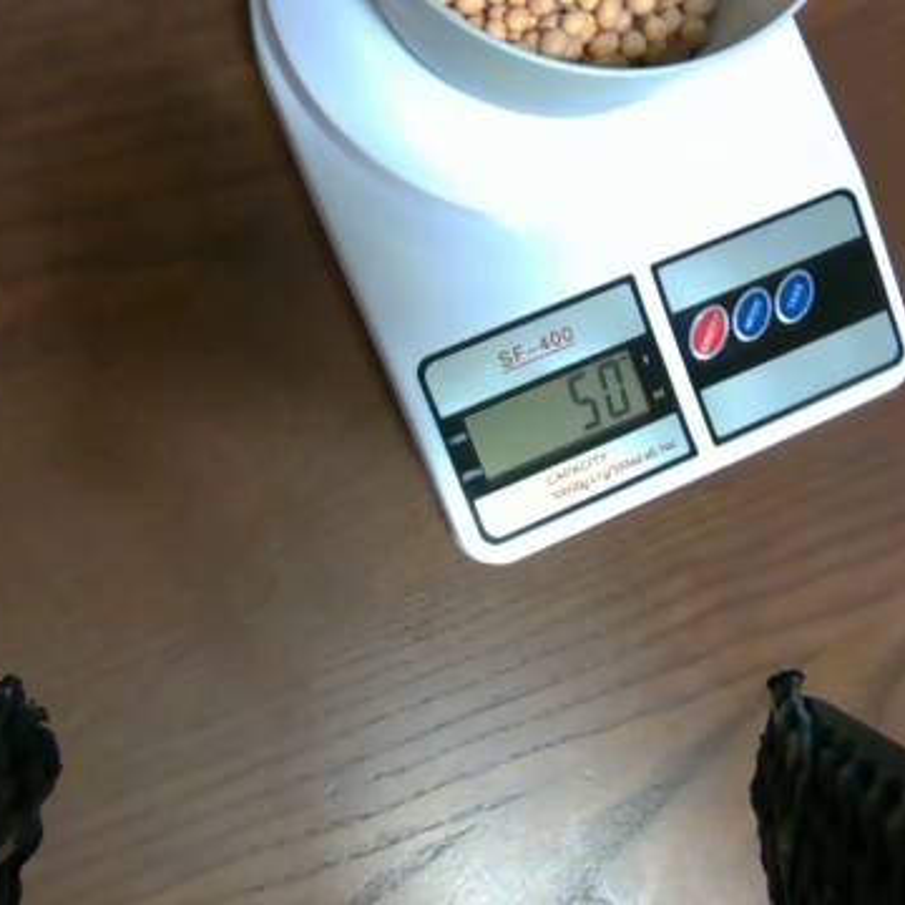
[request] State whether the bowl near (541, 86) appears left or right of the gripper.
[reply] right
[request] Work out where to send the fingers, relative to themselves, to reach the scale near (619, 275). I need it in millimetres. A rough figure will do.
[reply] right by 59 millimetres, then up by 16 millimetres, then forward by 157 millimetres
[request] If I'm looking through this camera, how far away is the bowl near (541, 86) (millimetres)? A rough figure will do.
[reply] ~173 millimetres
[request] Up or down, going by the wrist camera, to point the end effector at the bowl near (541, 86)?
[reply] up
